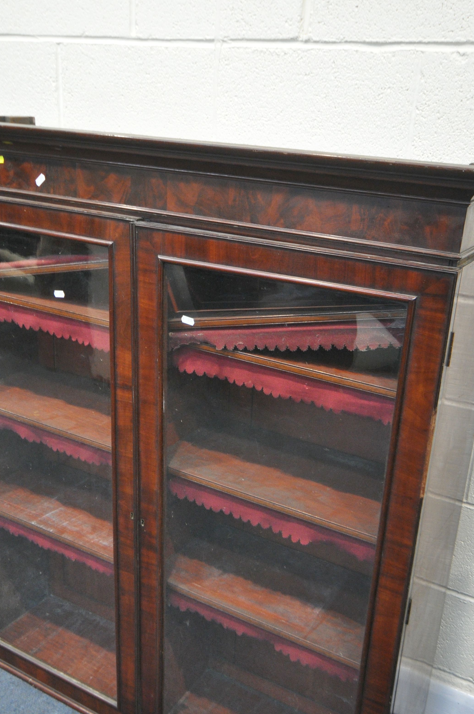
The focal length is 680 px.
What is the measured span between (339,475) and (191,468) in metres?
0.30

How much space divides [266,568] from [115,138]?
2.95 feet

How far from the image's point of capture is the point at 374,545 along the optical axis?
3.88ft

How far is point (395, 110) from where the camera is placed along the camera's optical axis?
1.45 meters

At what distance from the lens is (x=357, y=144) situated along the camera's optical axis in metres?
1.50

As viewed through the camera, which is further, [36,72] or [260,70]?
[36,72]

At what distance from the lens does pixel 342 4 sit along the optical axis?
57.0 inches

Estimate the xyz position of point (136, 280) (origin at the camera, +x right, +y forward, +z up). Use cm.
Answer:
(-18, 125, 14)

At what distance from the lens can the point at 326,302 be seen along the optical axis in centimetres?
112

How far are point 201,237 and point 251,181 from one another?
129 millimetres

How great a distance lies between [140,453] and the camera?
135cm

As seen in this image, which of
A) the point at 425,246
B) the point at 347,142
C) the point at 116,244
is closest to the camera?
the point at 425,246

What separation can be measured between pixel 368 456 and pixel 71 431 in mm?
673

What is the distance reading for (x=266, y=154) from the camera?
1045 mm

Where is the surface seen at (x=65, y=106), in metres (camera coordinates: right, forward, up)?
(-0.46, 1.85, 0.67)

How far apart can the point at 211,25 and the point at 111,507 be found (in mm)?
1114

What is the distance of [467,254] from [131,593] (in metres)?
0.97

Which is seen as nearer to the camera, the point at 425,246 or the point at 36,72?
the point at 425,246

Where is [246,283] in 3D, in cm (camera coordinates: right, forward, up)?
(2, 117, 12)

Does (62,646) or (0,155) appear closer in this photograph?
(0,155)

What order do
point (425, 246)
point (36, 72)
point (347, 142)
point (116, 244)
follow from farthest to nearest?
point (36, 72) > point (347, 142) > point (116, 244) > point (425, 246)

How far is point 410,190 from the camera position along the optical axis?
98 centimetres

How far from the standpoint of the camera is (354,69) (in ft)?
4.81
